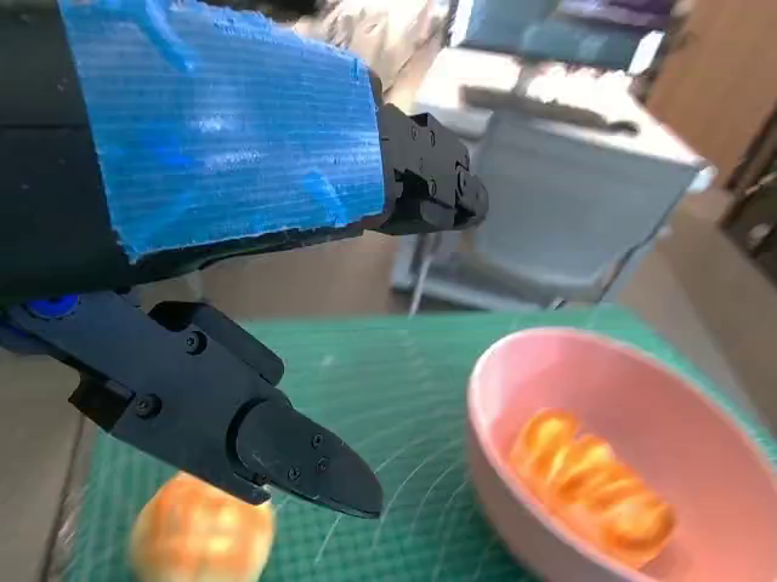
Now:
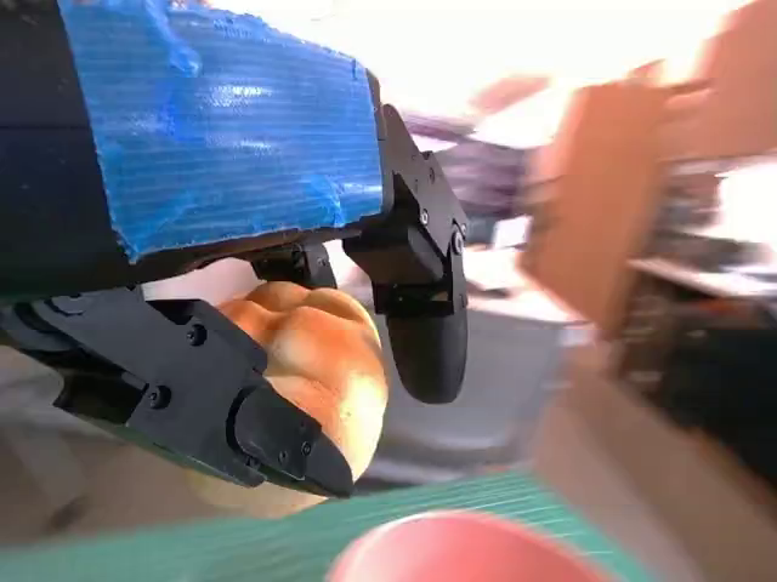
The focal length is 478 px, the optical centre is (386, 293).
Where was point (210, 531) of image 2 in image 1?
[351, 325]
